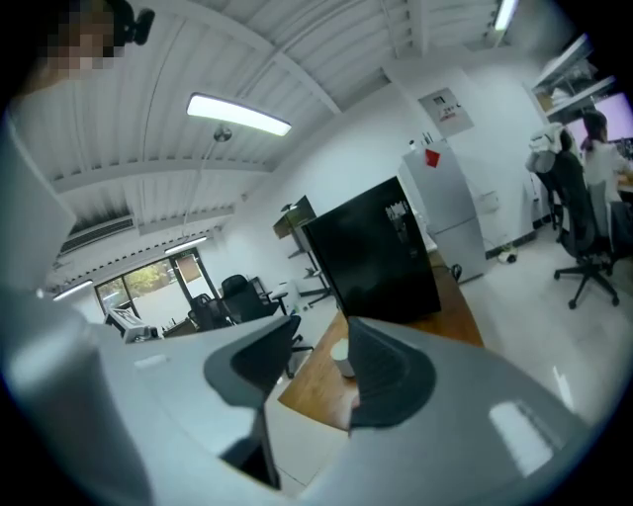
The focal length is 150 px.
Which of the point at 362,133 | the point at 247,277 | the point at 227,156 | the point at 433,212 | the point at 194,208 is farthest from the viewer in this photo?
the point at 247,277

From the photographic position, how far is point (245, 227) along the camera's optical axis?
12.161 feet

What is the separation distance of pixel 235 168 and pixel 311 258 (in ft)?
6.609

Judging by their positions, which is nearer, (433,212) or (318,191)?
(433,212)

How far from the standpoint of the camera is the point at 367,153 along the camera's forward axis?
181.4 centimetres

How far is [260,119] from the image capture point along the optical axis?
1.210 meters

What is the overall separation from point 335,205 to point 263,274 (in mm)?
2711

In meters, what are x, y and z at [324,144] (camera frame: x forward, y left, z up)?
(2.093, -0.095, 1.664)

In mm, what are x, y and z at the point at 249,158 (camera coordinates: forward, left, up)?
(2288, 1241, 1619)

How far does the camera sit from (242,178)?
2706 mm

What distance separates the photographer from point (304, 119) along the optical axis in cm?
184.8

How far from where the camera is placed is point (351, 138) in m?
1.854

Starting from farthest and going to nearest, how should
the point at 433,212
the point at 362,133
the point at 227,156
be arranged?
the point at 227,156
the point at 362,133
the point at 433,212

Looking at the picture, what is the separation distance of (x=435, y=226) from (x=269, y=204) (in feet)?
9.664

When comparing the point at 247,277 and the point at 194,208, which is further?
the point at 247,277

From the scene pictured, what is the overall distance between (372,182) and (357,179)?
0.223 m

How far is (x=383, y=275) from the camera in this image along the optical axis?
464 mm

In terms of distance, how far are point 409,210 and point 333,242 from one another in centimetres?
26.3

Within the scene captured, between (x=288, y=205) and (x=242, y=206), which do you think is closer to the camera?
(x=288, y=205)

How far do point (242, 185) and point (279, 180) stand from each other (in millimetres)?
955

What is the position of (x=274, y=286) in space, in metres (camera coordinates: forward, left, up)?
(3.720, 1.158, -0.974)

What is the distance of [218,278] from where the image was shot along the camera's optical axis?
444.1cm

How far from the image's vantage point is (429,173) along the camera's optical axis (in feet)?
3.735
